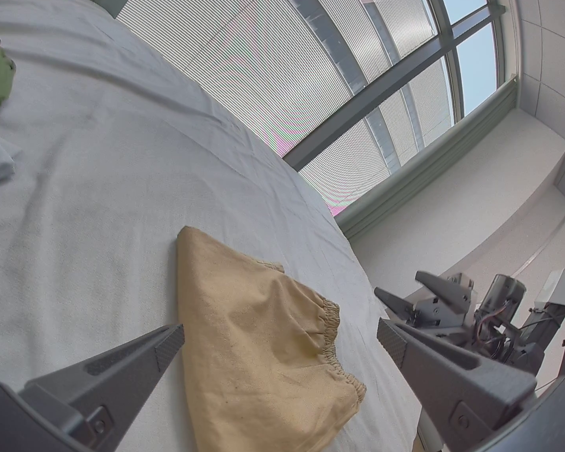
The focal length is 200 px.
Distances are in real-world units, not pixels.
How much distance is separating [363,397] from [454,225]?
2.004 metres

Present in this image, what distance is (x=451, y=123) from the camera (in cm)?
154.6

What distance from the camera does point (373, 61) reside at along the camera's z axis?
106.7cm

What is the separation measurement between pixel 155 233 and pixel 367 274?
197.5 centimetres

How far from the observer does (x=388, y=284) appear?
1739mm

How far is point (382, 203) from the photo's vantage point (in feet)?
5.848

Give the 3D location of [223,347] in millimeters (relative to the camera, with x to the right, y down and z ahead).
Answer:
(-47, 97, 146)

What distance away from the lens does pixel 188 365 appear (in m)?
0.134

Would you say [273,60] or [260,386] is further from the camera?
[273,60]

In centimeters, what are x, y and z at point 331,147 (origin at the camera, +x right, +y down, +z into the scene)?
(35.0, -55.9, 138.7)

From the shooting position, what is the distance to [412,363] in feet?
0.199

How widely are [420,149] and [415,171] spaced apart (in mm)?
247

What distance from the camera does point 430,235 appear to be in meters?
1.658

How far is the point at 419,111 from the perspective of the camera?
1341 mm

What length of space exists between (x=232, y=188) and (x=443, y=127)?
2171 millimetres

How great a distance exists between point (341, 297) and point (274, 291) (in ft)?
1.154

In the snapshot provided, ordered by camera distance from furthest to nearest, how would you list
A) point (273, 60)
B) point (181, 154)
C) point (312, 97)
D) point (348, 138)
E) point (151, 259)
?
point (348, 138)
point (312, 97)
point (273, 60)
point (181, 154)
point (151, 259)

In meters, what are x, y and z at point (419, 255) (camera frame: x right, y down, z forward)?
(1.255, 0.268, 1.666)

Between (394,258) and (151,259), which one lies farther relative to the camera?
(394,258)

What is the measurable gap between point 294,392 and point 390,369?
516 mm

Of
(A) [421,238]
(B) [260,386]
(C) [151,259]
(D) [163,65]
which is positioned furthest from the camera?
(A) [421,238]

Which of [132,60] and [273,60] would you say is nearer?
[132,60]

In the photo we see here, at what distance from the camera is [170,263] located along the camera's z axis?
0.202 metres
